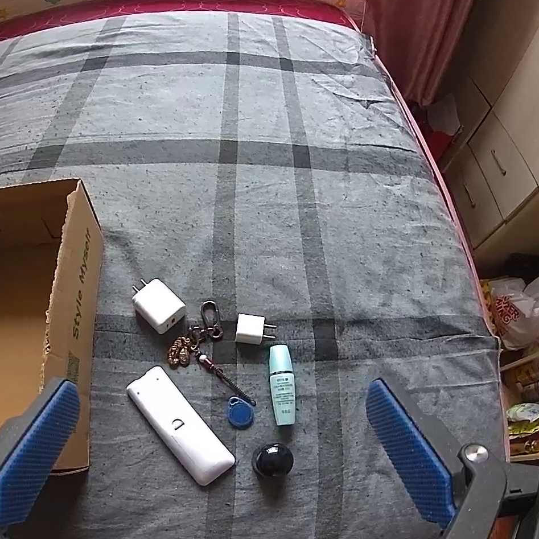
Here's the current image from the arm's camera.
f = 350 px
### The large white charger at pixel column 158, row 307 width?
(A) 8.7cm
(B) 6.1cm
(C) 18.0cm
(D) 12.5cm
(B)

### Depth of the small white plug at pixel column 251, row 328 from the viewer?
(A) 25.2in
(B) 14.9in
(B)

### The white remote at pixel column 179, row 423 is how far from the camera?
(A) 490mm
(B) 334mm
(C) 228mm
(B)

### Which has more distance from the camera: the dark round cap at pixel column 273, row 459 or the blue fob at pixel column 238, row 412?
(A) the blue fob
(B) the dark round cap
(A)

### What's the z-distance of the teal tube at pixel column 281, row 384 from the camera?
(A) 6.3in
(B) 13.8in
(B)

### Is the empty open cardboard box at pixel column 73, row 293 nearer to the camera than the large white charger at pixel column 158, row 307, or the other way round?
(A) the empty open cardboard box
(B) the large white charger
(A)

